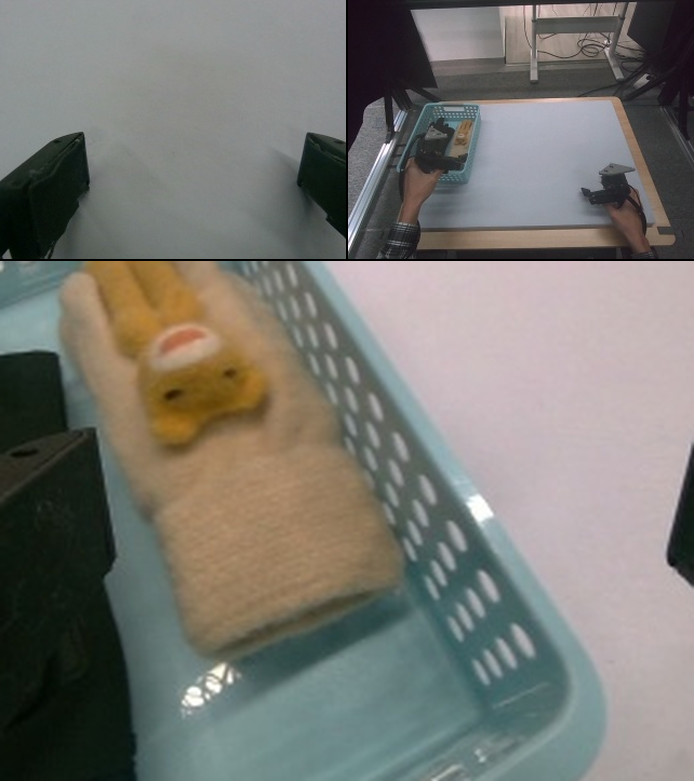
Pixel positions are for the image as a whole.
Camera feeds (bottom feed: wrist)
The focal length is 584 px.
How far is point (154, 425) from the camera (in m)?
0.189
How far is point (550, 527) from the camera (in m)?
0.226
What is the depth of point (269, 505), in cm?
18.2
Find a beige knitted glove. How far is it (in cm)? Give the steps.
Location: (248, 503)
Edge pixels: (127, 477), (322, 393)
Apparent size = sqrt((322 - 127)^2 + (477 - 393)^2) = 212 px
Real size ≈ 7.2 cm
Distance from the camera = focal length * real size / apparent size = 584 * 7.2 / 212 = 19.8 cm
